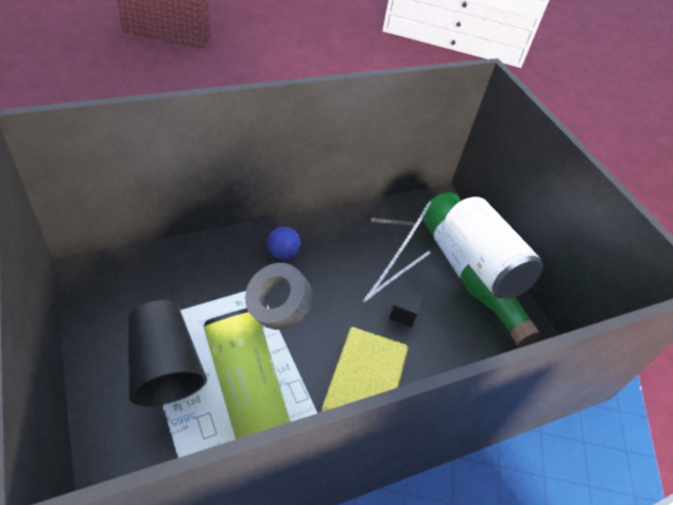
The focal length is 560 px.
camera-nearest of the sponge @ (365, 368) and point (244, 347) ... point (244, 347)
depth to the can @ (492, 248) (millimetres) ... 638
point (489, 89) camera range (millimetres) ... 756
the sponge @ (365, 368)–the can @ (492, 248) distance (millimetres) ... 197
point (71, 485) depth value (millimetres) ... 530
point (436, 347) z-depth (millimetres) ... 693
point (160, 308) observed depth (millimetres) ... 562
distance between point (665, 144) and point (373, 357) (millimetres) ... 2151
